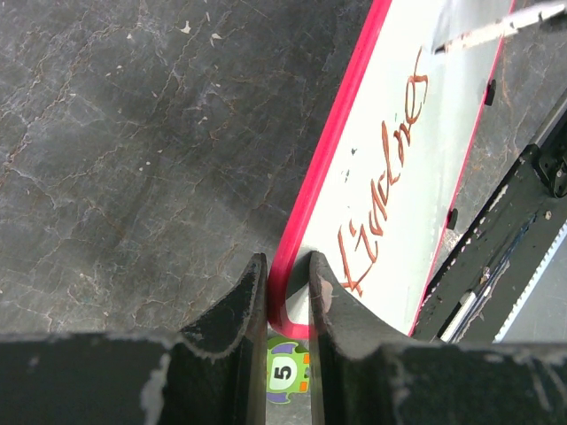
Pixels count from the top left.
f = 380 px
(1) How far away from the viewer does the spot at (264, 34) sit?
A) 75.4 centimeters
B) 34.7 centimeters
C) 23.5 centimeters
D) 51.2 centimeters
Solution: B)
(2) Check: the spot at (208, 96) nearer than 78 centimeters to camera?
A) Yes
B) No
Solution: A)
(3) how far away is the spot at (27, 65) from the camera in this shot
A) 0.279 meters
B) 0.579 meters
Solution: A)
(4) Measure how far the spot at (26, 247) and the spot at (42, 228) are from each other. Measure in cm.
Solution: 1.7 centimeters
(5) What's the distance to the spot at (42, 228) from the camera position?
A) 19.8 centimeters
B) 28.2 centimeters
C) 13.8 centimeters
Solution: B)
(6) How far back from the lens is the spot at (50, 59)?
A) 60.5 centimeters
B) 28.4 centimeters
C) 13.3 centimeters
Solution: B)
